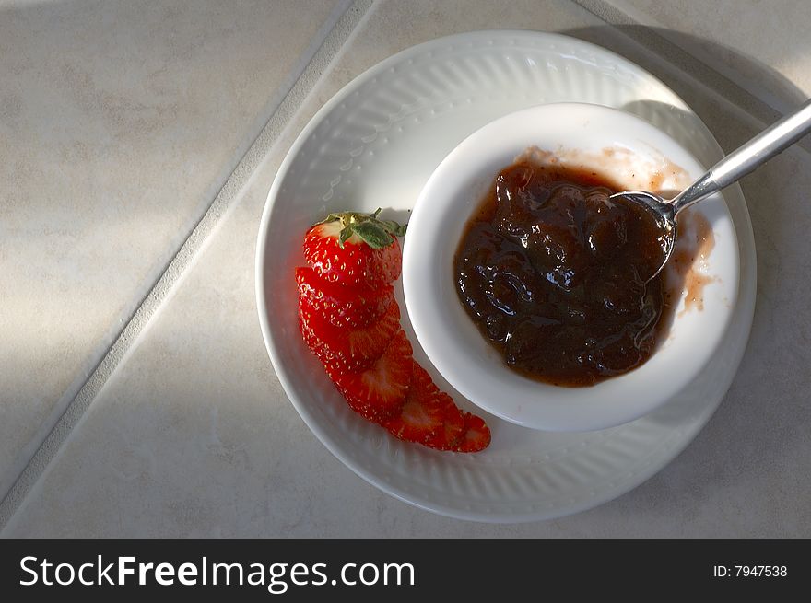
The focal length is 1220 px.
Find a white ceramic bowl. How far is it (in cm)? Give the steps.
Pixel: (624, 167)
Edges: (524, 111), (596, 426)
Size in pixels = √((596 - 524)² + (426 - 111)²) = 323 px
True size ≈ 9.7 cm
Depth = focal length · true size / size in pixels = 1220 · 9.7 / 323 = 36.6 cm
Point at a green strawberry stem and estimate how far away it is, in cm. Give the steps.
Pixel: (367, 228)
Edges: (313, 225), (405, 235)
Size in pixels = √((405 - 313)² + (235 - 225)²) = 93 px
True size ≈ 2.9 cm
Depth = focal length · true size / size in pixels = 1220 · 2.9 / 93 = 38.0 cm
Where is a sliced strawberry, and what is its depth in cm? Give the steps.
Pixel: (355, 249)
Edges: (304, 245), (400, 254)
Size in pixels = √((400 - 304)² + (254 - 245)²) = 96 px
True size ≈ 3.1 cm
Depth = focal length · true size / size in pixels = 1220 · 3.1 / 96 = 39.4 cm
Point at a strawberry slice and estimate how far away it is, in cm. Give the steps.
Pixel: (346, 339)
Edges: (301, 333), (391, 340)
Size in pixels = √((391 - 301)² + (340 - 333)²) = 90 px
True size ≈ 2.9 cm
Depth = focal length · true size / size in pixels = 1220 · 2.9 / 90 = 39.3 cm
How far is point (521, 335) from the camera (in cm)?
36.5
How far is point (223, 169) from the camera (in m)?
0.427
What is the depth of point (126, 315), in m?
0.430
